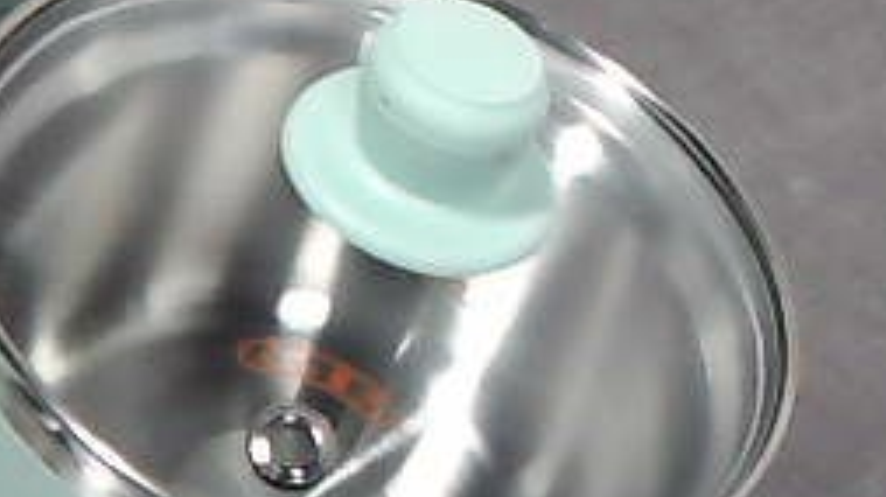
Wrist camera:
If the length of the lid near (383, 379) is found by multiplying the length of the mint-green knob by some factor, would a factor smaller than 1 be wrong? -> yes
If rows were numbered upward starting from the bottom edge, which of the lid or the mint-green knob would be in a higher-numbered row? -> the mint-green knob
